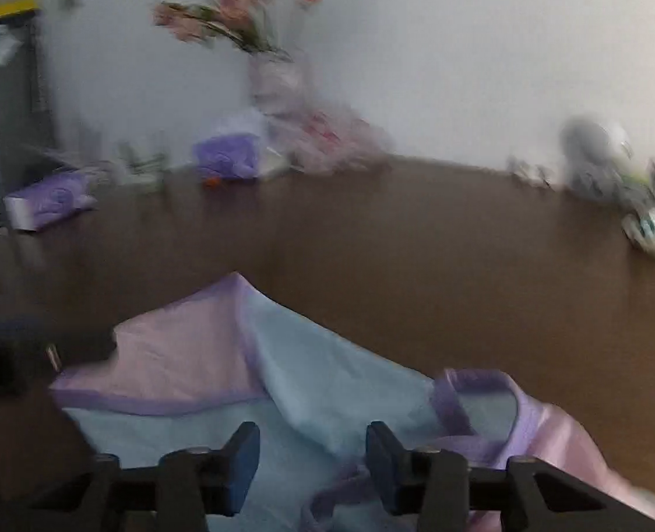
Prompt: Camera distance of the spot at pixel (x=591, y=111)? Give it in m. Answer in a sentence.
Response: The estimated depth of the spot at pixel (x=591, y=111) from the camera is 0.576 meters.

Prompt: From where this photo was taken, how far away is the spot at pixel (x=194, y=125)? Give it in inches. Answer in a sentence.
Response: The estimated depth of the spot at pixel (x=194, y=125) from the camera is 54.3 inches.

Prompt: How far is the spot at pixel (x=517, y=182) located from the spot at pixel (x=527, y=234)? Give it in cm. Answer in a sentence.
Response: The 3D distance between the spot at pixel (x=517, y=182) and the spot at pixel (x=527, y=234) comes to 24.9 centimeters.

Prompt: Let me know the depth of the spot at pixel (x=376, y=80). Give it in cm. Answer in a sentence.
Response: From where the picture was taken, the spot at pixel (x=376, y=80) is about 82.7 centimeters away.

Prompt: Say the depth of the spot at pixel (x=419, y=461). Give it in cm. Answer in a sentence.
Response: Looking through the camera, the spot at pixel (x=419, y=461) is about 9.2 centimeters away.

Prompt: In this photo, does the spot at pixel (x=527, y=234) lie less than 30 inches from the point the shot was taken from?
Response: Yep.

